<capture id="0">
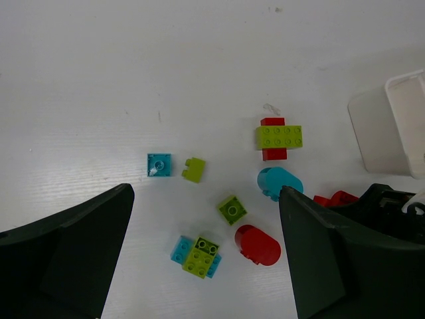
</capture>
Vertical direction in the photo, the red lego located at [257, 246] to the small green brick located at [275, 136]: up.
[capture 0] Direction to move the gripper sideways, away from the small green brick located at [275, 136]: left.
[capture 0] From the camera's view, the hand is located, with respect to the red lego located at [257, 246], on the left.
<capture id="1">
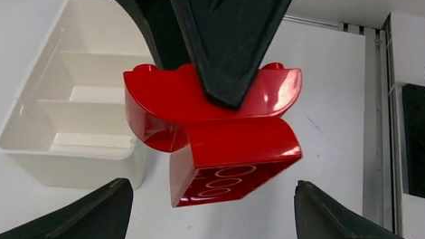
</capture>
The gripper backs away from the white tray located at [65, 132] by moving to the right.
